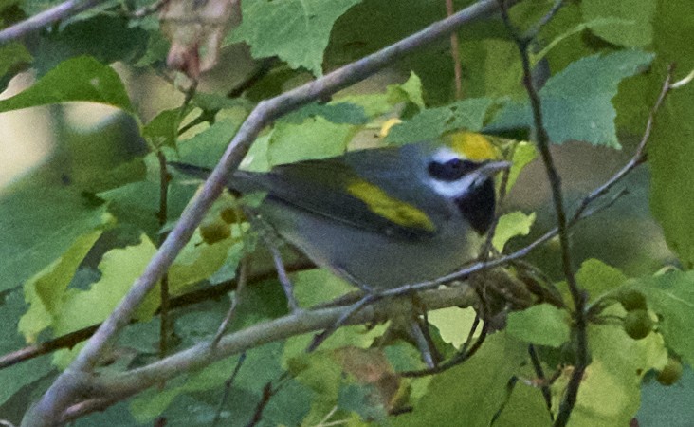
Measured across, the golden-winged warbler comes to 51 mm.
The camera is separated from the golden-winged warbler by 452 mm.
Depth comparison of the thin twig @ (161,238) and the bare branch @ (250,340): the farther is the thin twig.
